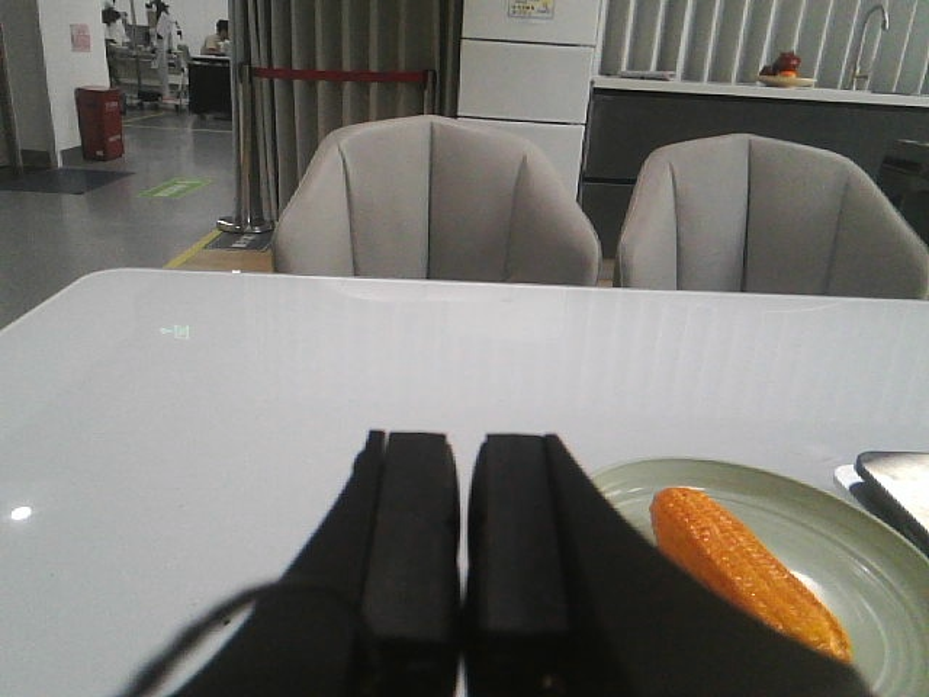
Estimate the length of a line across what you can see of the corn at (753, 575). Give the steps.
Real size ≈ 12.0 cm
Endpoints: (654, 500), (851, 650)
Size in the image = √((851 − 654)² + (650 − 500)²) = 248 px
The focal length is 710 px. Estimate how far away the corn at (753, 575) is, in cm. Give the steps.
Distance = focal length × real size / size in the image = 710 × 12.0 / 248 = 34.4 cm
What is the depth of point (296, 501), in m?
0.44
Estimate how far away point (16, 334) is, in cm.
66.2
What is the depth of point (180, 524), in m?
0.42
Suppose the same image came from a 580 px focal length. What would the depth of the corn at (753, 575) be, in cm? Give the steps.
Distance = focal length × real size / size in the image = 580 × 12.0 / 248 = 28.1 cm
